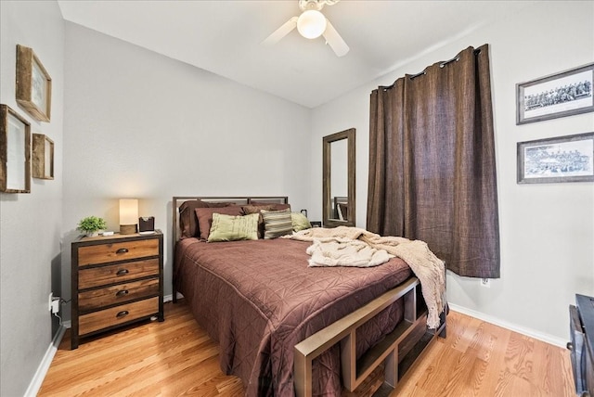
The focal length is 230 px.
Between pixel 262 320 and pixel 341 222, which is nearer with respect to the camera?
pixel 262 320

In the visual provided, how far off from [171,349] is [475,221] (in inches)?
109

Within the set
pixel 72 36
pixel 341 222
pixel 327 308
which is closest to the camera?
pixel 327 308

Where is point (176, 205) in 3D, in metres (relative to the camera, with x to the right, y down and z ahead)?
(-1.38, 0.08, 2.65)

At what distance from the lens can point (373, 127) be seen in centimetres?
298

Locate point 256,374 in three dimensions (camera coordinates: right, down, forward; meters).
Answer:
(-0.17, 0.76, 0.99)

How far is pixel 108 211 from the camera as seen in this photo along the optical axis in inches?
88.7

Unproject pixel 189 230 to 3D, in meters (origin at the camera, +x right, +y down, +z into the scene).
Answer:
(-1.17, 0.35, 2.52)

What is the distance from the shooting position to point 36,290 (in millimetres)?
1437

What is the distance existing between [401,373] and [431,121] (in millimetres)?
2286

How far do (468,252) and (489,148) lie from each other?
958mm

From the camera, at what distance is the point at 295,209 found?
12.9 feet

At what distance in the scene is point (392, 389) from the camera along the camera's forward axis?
1334mm

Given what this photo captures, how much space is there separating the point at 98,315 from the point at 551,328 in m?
3.59

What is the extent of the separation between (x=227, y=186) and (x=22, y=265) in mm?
1988

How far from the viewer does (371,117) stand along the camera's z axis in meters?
3.01

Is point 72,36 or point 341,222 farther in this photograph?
point 341,222

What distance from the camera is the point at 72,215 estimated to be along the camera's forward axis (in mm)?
2104

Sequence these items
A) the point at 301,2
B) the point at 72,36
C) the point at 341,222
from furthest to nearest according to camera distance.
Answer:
the point at 341,222 > the point at 72,36 > the point at 301,2

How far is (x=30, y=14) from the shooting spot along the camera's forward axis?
1.33 metres

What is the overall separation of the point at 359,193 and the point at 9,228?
317cm

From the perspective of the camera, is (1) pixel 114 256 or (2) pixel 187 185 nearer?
(1) pixel 114 256

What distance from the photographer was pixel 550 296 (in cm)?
184
